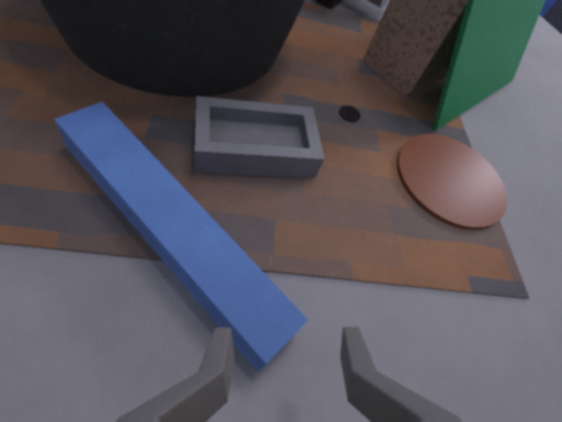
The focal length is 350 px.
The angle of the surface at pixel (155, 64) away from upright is 12 degrees.
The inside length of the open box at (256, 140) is 6.4 cm.
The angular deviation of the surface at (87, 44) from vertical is 12 degrees.
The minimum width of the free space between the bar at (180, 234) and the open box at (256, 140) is 2.2 cm.
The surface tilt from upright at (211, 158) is 0 degrees.
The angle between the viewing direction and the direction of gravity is 35 degrees.
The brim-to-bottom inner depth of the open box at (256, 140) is 1.1 cm.
